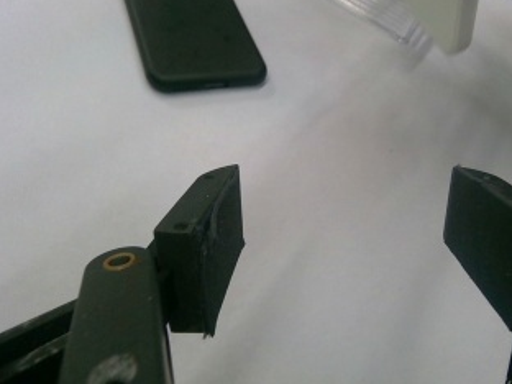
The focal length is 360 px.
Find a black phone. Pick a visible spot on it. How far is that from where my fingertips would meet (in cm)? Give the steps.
Where the fingertips would meet: pixel (340, 207), depth: about 11.2 cm
Black phone: pixel (199, 50), depth: about 23.1 cm
Ahead = object depth - fingertip depth = 23.1 - 11.2 = 11.9 cm
Right of the fingertips: about -8.1 cm
Down from the fingertips: about -9.6 cm
Total distance = sqrt(ahead^2 + right^2 + down^2) = sqrt(11.9^2 + (-8.1)^2 + (-9.6)^2) = 17.3 cm
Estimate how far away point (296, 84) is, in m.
0.253
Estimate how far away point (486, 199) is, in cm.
9.0
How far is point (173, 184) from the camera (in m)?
0.187
